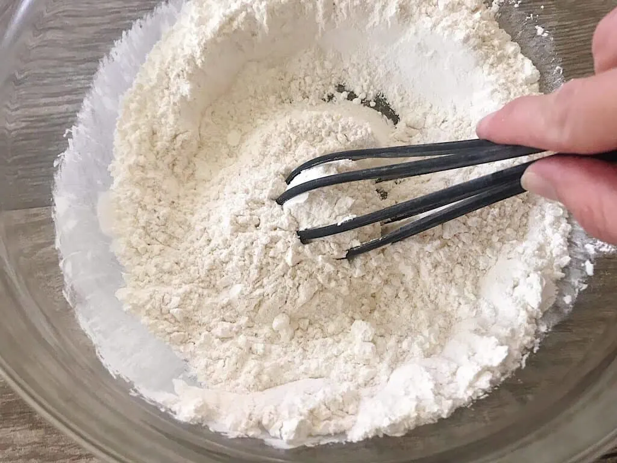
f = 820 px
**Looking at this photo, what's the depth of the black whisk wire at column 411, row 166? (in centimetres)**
23.6

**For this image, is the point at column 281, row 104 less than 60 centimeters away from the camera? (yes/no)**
yes

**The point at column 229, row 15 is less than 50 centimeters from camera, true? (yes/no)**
yes

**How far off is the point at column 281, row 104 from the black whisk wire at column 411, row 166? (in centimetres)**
7.0

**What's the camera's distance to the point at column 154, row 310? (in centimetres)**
25.2

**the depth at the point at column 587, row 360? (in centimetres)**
24.0

